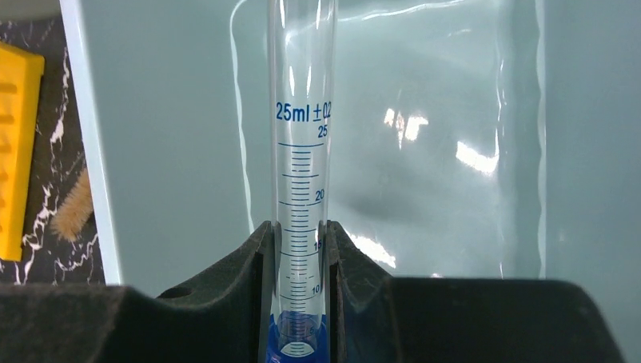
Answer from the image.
Depth to the point at [173, 97], please. Measure in mm.
182 mm
I want to know how far the point at [184, 278] is from the camera. Measure in mm.
185 mm
How far back from the lens is the point at [165, 105]? Measure in mm.
177 mm
depth from camera for the point at [424, 221]
Measure in mm.
243 mm
please estimate depth for the point at [571, 14]
Measure in mm.
193 mm
how far away is the point at [214, 41] from the camera in this shot
Measure in mm.
215 mm
